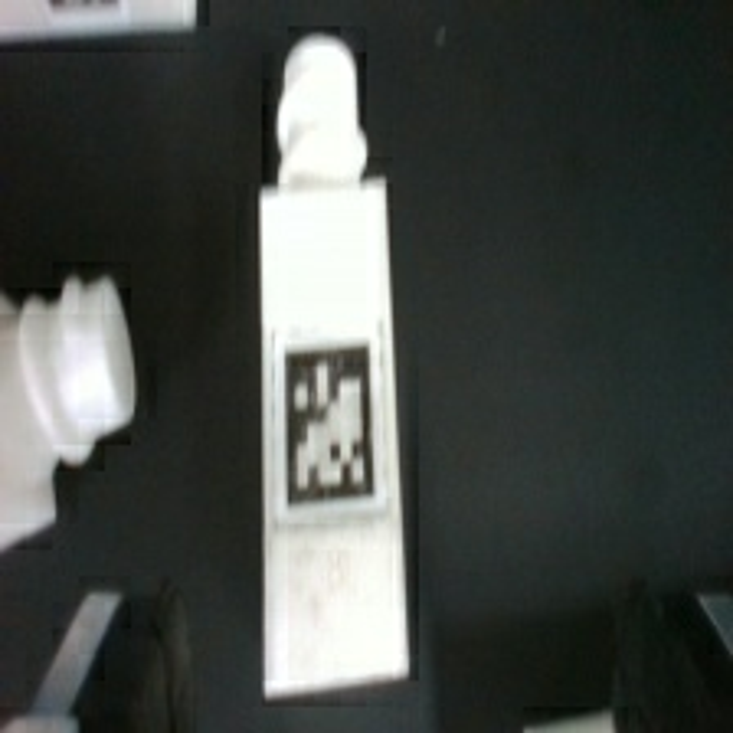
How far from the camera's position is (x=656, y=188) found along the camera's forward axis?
0.165 metres

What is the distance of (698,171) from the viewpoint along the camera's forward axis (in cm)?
16.6

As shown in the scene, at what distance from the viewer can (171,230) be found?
152 millimetres

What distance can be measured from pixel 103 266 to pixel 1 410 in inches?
1.58

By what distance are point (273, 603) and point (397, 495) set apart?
3.0 centimetres

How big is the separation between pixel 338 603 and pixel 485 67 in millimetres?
110

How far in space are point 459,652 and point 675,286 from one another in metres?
0.093

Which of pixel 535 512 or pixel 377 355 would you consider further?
pixel 535 512

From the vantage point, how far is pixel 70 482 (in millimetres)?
139

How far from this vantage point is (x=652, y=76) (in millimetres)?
171

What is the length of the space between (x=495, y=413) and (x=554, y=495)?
0.021 meters

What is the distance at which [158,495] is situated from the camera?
14.0cm

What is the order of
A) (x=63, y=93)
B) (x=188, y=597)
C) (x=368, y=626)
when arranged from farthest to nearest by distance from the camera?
(x=63, y=93)
(x=188, y=597)
(x=368, y=626)

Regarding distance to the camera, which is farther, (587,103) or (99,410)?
(587,103)

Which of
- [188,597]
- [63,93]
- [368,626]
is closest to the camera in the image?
[368,626]

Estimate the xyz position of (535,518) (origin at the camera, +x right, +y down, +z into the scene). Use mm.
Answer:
(46, 25, 146)

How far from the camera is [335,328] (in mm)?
120

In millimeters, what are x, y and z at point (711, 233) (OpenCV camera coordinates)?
(107, -22, 163)

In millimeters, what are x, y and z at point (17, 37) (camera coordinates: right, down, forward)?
(-108, -56, 158)

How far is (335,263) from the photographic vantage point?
0.402 feet

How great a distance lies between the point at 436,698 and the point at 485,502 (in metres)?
0.033

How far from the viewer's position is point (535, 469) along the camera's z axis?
0.148m

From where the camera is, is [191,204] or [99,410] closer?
[99,410]
